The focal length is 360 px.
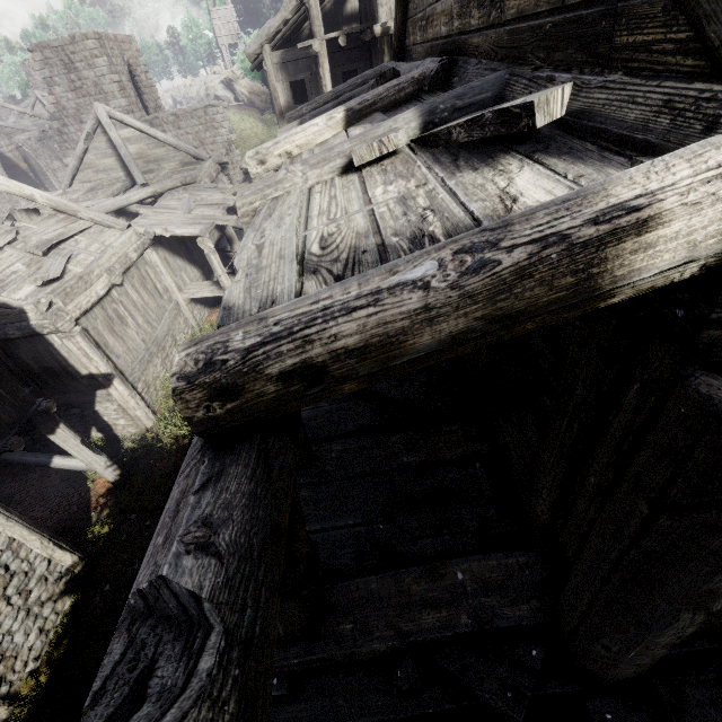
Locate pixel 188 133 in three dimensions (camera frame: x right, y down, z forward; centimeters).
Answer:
(-1232, -1628, 2586)

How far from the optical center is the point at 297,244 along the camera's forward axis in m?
2.06

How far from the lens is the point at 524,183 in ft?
5.50

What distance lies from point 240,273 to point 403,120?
6.38 ft

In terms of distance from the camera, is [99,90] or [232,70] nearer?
[99,90]

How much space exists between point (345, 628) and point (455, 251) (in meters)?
2.96

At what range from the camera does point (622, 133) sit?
5.20 feet

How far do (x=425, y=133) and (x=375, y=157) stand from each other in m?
0.40

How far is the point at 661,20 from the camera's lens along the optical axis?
1.48 meters

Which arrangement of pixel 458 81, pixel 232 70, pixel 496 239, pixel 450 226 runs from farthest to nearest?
pixel 232 70
pixel 458 81
pixel 450 226
pixel 496 239

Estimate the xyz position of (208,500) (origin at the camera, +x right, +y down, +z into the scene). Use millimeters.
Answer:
(-550, 501, 1298)

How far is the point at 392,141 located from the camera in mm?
2611

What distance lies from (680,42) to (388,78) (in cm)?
422

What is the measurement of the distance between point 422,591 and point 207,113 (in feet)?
103

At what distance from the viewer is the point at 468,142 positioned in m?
2.36

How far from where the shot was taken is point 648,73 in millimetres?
1581

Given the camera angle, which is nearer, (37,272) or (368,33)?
(37,272)

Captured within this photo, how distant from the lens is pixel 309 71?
52.9ft

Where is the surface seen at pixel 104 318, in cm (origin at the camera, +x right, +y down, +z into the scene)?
(-768, -127, 1080)

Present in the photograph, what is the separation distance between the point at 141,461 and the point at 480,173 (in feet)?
38.2

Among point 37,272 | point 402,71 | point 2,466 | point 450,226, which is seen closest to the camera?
point 450,226

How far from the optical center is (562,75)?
82.4 inches

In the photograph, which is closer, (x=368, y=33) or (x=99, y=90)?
(x=368, y=33)
